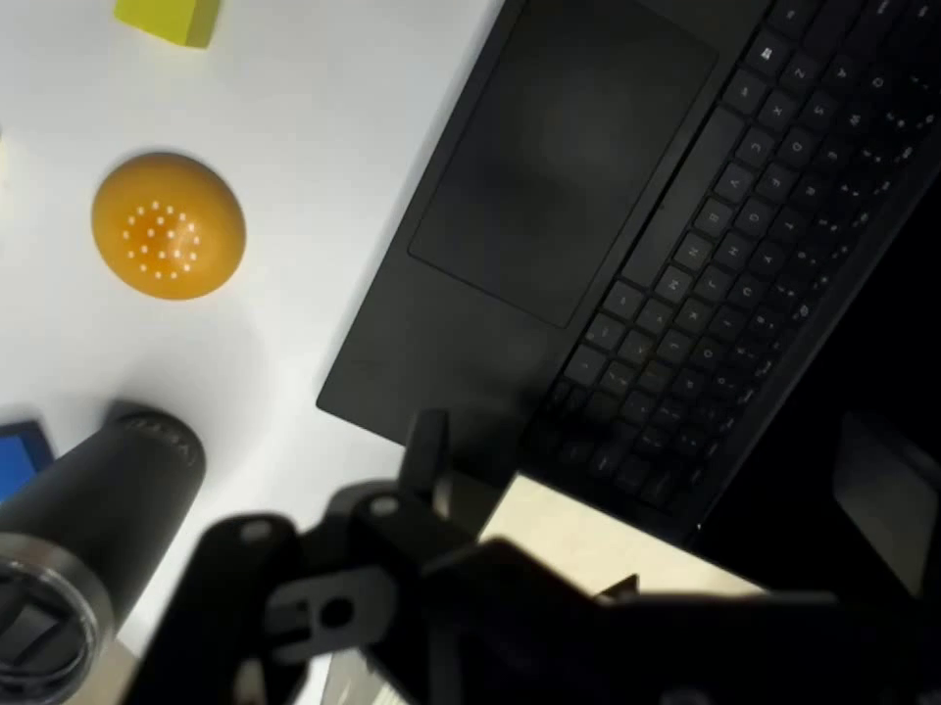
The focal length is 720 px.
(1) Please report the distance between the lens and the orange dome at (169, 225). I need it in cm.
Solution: Around 33.5 centimeters
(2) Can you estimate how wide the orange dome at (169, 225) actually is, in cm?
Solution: Around 6.9 centimeters
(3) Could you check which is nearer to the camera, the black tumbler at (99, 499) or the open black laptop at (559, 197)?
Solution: The black tumbler
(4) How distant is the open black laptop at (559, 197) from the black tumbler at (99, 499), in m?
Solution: Around 0.242 meters
